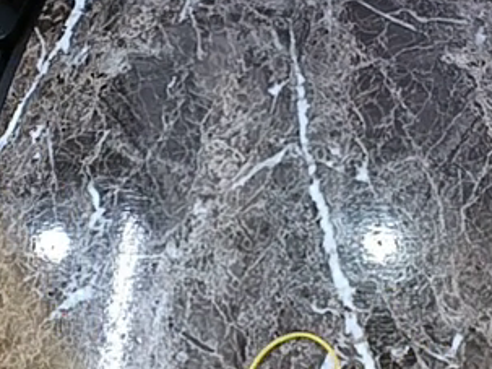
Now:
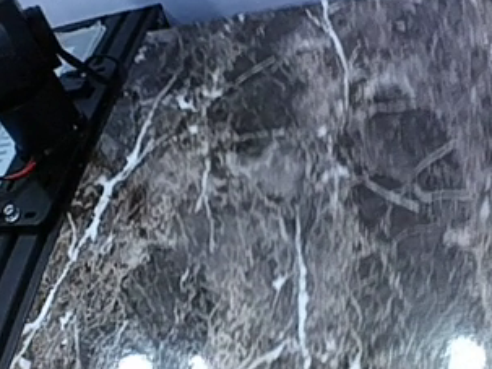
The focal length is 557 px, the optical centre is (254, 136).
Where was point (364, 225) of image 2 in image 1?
[361, 39]
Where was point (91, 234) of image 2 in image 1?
[63, 46]
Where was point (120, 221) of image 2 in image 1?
[96, 32]
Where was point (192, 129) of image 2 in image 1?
out of view
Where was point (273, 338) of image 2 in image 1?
[273, 144]
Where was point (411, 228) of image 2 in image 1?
[409, 45]
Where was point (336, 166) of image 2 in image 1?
out of view
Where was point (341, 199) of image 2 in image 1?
[335, 14]
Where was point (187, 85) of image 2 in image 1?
out of view
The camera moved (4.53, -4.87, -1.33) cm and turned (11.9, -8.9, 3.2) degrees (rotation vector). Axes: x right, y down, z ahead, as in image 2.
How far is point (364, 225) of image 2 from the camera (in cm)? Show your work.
Match in image 1: (361, 39)
Lens distortion: small
Corrected for the turn = (361, 39) rotated by (-11.9, 8.9, -3.2) degrees = (449, 146)
Disparity in x = 449 - 364 = 85 px
Pixels from centre = 449 - 254 = 195 px
Depth = (focal length * move right - pixels from centre * move ahead) / disparity = (557 * 4.53 - 195 * (-1.33)) / 85 = (2523.21 - (-259.35)) / 85 = 2782.56 / 85 = 32.7 cm
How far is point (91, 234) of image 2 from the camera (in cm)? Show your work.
Match in image 1: (63, 46)
Lens distortion: too large to triangulate
Depth ≈ 38.3 cm
